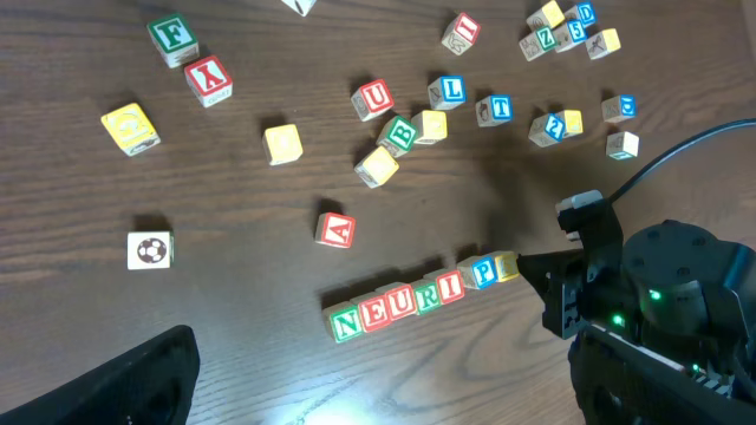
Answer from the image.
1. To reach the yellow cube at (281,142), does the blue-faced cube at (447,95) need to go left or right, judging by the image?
left
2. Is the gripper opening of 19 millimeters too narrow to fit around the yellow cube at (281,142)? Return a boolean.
true
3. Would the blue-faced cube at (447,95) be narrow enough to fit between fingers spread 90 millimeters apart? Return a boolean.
true
